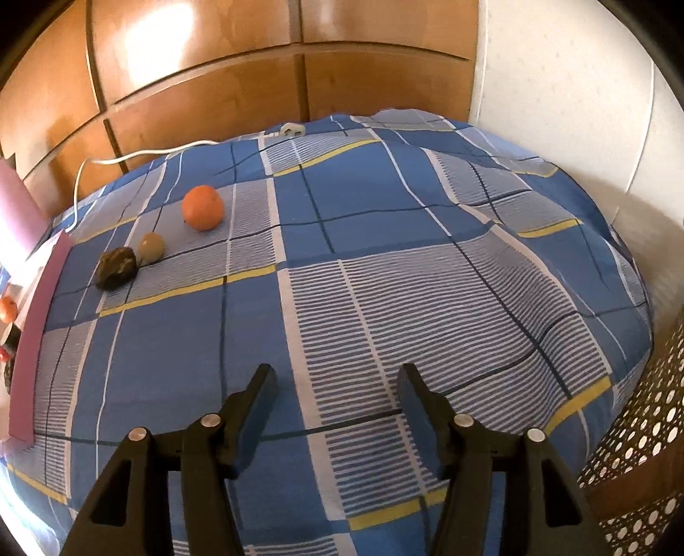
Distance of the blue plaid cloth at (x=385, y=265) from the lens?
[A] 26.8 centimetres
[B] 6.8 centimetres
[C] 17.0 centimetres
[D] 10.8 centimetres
[C]
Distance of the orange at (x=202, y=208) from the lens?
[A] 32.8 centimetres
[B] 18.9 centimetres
[B]
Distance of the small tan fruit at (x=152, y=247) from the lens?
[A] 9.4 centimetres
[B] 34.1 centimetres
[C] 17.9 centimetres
[C]
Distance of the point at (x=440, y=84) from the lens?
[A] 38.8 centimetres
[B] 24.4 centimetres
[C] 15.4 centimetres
[A]
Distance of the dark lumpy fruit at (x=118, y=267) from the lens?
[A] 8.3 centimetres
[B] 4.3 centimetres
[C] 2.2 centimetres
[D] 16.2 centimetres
[D]
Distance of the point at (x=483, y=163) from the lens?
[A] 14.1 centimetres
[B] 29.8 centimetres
[B]
